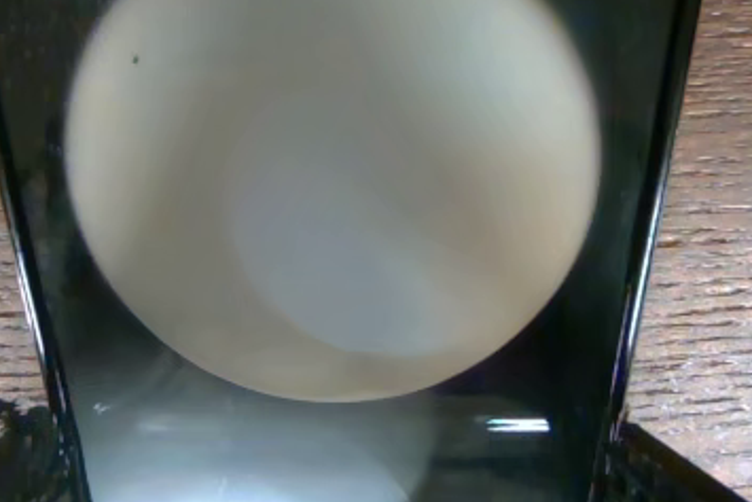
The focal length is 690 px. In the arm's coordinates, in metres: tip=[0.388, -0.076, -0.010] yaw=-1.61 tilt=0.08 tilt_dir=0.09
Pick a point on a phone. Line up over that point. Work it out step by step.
Phone: at (418, 490)
Where the gripper would land: (344, 457)
Error right in the picture ≈ 0.010 m
Error up in the picture ≈ -0.003 m
Picture right, in the arm's axes = (cos(yaw), sin(yaw)) = (cos(-1.61), sin(-1.61)) = (-0.039, -0.999)
Picture up, in the arm's axes = (-sin(yaw), cos(yaw)) = (0.999, -0.039)
Move = error right * picture right + error up * picture up = 0.010 * (-0.039, -0.999) + (-0.003) * (0.999, -0.039) = (-0.003, -0.010) m
Goal = tip + move = (0.388, -0.076) + (-0.003, -0.010) = (0.385, -0.086) m
Distance to move = sqrt((-0.003)^2 + (-0.010)^2) = 0.010 m
Already lined up (within 0.02 m)? 0.010 < 0.02, so yes
